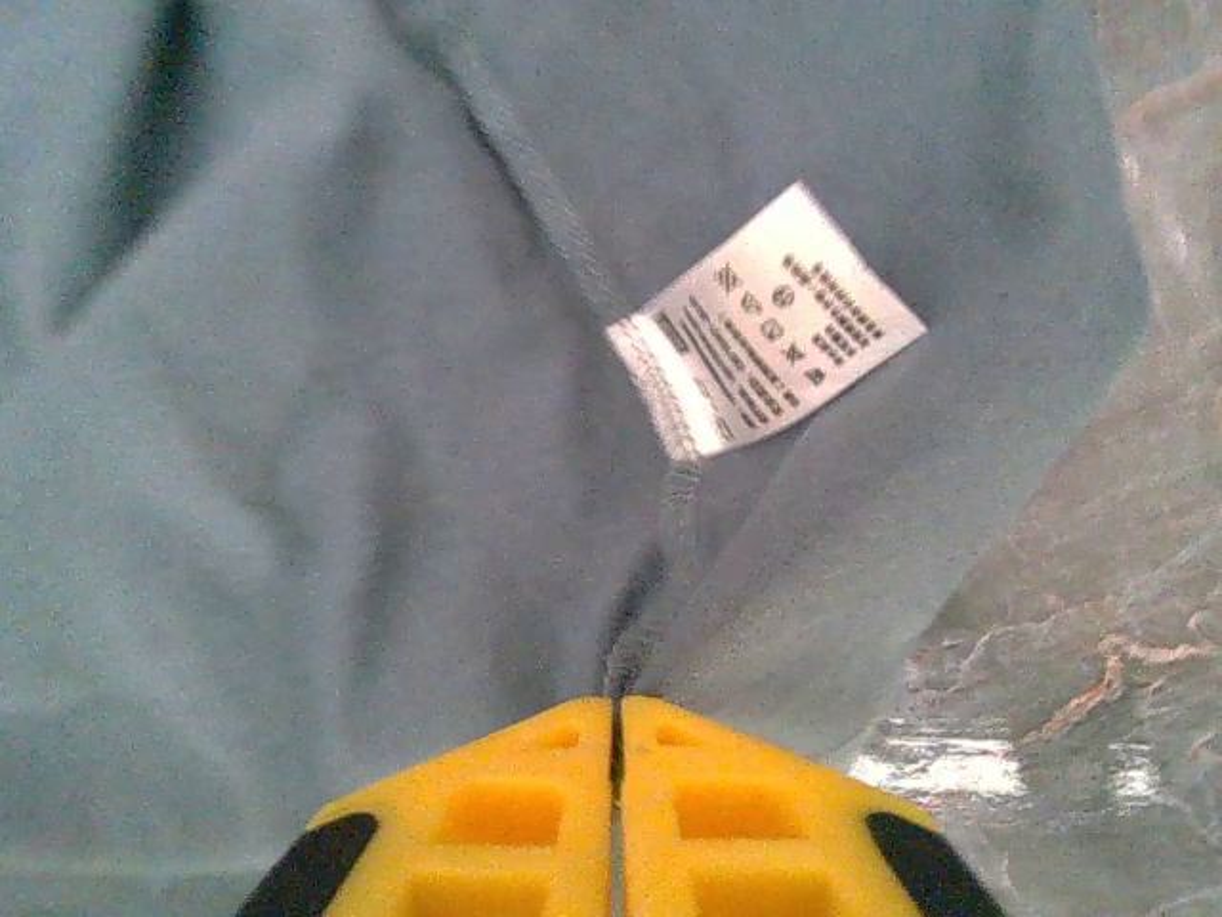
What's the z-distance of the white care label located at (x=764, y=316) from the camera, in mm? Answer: ~129 millimetres.
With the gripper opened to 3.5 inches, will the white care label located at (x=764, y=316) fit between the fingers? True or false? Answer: True.
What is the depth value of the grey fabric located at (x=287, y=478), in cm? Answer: ~14.8 centimetres.
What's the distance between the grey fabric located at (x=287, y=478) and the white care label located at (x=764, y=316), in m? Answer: ~0.097 metres.
